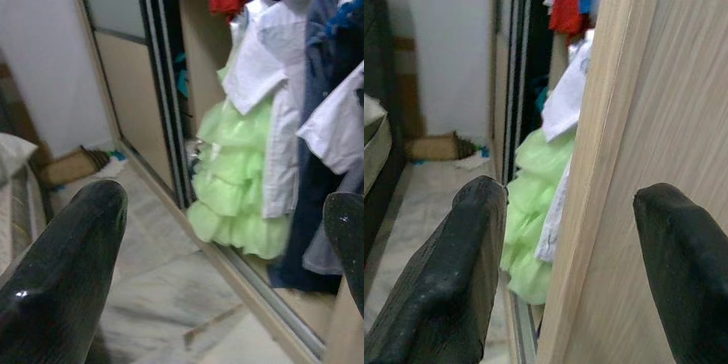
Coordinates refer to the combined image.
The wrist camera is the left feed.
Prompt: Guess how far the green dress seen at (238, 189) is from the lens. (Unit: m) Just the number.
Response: 0.750

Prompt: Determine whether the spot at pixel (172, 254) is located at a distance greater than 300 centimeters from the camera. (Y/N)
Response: N

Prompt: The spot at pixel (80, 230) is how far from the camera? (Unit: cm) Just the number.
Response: 7.1

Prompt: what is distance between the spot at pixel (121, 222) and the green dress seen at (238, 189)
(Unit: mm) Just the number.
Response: 673

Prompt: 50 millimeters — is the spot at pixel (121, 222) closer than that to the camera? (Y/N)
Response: N

